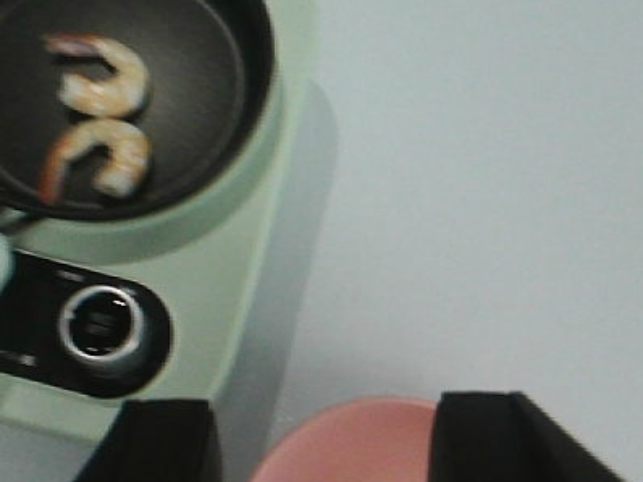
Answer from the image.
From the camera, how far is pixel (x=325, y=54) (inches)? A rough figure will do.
About 18 inches from the camera.
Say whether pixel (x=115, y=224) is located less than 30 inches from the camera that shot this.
Yes
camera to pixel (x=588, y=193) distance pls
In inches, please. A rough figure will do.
I'd say 17 inches.
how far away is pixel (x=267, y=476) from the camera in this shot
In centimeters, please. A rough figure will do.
Depth: 32 centimeters.
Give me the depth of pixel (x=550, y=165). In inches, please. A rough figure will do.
Roughly 17 inches.
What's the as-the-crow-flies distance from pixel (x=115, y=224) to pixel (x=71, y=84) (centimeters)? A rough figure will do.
That's roughly 7 centimeters.
